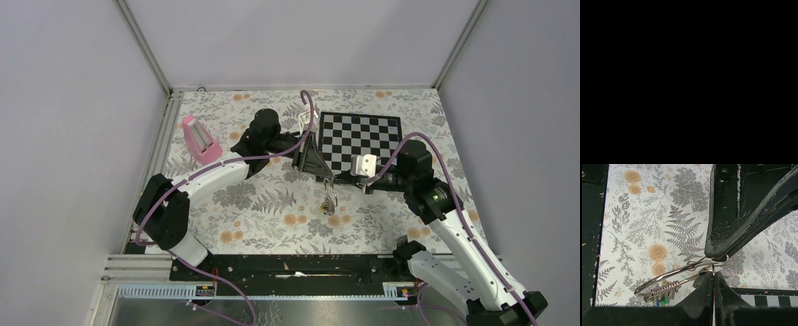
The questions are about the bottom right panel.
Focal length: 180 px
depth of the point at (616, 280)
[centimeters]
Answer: 37.9
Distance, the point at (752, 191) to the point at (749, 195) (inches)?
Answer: 0.2
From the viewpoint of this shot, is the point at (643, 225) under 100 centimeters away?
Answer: Yes.
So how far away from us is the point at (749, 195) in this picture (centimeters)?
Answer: 13.9
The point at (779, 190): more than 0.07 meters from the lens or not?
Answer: Yes.
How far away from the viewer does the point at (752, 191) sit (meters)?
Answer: 0.139
